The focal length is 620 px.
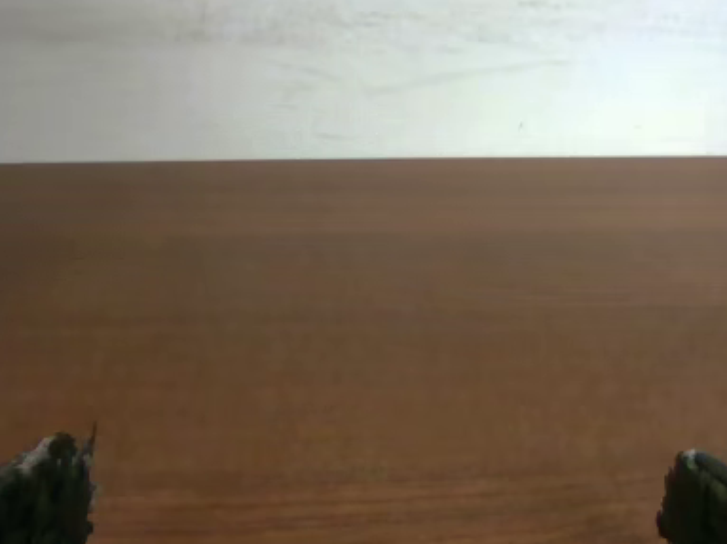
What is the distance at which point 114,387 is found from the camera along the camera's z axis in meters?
0.36

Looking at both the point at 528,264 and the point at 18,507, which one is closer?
the point at 18,507

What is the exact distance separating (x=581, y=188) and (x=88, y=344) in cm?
42.1

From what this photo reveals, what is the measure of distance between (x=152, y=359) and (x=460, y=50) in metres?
0.38

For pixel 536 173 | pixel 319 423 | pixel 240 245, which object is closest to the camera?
pixel 319 423

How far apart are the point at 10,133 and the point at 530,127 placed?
0.51 meters

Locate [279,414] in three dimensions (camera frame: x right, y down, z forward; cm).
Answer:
(-4.4, 7.6, 33.4)

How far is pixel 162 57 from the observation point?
1.862ft

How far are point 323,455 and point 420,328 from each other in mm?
114

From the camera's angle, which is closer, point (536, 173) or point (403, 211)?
point (403, 211)

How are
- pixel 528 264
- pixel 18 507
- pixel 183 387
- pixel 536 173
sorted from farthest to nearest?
pixel 536 173, pixel 528 264, pixel 183 387, pixel 18 507

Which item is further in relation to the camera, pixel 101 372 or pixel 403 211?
pixel 403 211

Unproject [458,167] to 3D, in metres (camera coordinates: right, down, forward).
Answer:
(0.093, -0.102, 0.598)

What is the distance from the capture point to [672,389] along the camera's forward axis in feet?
1.11

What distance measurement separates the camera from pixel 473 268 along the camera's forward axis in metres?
0.45

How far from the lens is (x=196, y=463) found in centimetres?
30.8

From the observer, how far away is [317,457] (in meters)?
0.31

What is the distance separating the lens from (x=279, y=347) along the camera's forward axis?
380 millimetres

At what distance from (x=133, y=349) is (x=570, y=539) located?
0.879ft

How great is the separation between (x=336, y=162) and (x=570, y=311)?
300 millimetres

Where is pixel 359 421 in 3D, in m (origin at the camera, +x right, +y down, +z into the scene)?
(-0.002, 0.079, 0.327)

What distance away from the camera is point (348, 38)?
21.81 inches

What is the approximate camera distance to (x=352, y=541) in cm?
26.9
